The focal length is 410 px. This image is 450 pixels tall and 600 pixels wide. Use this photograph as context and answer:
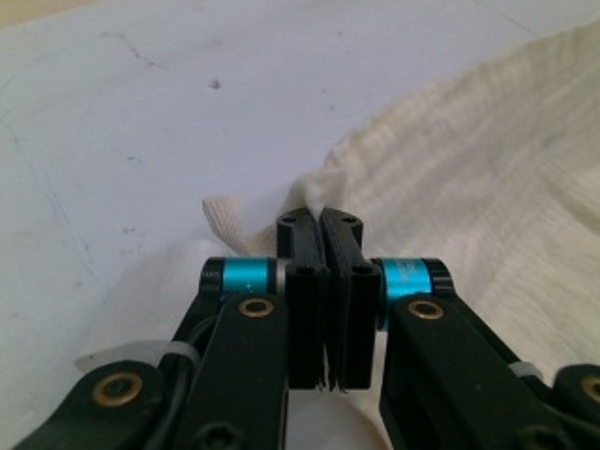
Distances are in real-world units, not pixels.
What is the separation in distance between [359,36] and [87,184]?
0.17 meters

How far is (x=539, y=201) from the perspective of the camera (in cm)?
18.9

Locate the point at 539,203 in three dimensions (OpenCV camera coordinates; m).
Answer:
(0.107, -0.010, 0.189)

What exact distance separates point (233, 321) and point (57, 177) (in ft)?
0.44

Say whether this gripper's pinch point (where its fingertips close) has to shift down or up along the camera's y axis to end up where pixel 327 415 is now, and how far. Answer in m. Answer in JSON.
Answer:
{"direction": "down", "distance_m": 0.053}

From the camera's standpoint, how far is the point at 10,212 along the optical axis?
0.15m

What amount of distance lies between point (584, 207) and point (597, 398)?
0.17 metres

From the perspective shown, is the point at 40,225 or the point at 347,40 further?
the point at 347,40

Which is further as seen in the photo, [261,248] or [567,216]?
[567,216]

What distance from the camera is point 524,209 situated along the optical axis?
18.5 cm

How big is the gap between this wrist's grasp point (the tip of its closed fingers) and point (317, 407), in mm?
54

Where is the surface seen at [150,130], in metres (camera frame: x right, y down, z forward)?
(-0.068, -0.043, 0.180)

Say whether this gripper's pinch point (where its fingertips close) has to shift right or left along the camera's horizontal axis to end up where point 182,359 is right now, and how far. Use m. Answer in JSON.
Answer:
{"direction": "left", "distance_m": 0.022}

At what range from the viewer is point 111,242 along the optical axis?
0.15 meters

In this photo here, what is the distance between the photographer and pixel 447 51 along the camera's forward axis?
0.24 metres

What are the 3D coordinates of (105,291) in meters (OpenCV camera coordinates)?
(-0.068, 0.023, 0.139)

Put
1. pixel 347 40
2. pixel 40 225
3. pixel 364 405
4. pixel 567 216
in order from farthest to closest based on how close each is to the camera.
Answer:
pixel 347 40
pixel 567 216
pixel 40 225
pixel 364 405

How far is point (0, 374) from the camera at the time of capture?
12.1 cm

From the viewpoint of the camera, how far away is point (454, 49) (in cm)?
24.3

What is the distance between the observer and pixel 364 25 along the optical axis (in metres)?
0.24

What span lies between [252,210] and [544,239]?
0.12 m

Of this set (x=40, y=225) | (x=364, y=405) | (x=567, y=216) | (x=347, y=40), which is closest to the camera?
(x=364, y=405)

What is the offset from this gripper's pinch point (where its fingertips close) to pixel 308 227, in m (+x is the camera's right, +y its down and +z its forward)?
(-0.001, -0.007, -0.009)

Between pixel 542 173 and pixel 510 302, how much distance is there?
0.07 m

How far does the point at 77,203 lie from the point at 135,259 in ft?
0.12

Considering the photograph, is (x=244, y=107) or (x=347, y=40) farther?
(x=347, y=40)

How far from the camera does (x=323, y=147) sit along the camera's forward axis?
0.19 metres
